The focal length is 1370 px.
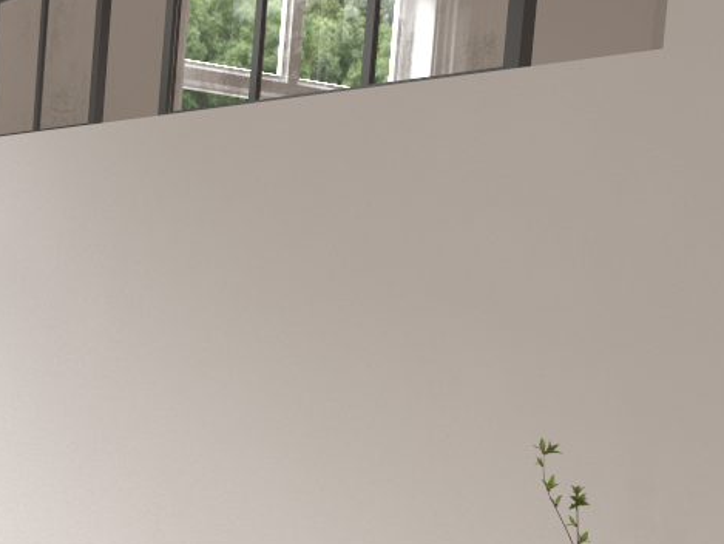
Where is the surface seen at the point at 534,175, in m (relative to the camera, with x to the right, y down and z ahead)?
(0.21, -0.12, 1.71)

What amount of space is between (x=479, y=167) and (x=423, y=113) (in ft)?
0.48

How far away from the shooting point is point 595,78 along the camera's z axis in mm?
1637

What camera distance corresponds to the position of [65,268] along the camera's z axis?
287 centimetres

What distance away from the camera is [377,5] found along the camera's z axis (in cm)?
222

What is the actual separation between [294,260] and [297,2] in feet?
1.73

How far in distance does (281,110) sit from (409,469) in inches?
25.7

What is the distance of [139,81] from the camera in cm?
459

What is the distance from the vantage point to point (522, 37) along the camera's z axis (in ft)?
6.30

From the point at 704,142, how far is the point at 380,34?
2.68 ft

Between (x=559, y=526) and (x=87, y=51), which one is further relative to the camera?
(x=87, y=51)

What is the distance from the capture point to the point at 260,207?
223 centimetres

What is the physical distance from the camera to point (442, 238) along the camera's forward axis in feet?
6.05

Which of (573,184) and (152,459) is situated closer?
(573,184)

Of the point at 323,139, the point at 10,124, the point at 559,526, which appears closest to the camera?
the point at 559,526

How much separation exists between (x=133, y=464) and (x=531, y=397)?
1.09 metres

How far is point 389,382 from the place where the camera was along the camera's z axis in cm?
191

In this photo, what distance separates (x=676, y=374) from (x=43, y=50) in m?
2.28

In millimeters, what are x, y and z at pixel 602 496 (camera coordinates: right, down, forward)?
(272, 255, 1570)

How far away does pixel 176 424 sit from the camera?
2.42m

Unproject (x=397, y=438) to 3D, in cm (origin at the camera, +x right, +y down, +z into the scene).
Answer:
(5, 23, 189)

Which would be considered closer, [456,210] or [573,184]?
[573,184]

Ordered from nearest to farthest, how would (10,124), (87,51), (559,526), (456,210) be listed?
(559,526) → (456,210) → (87,51) → (10,124)
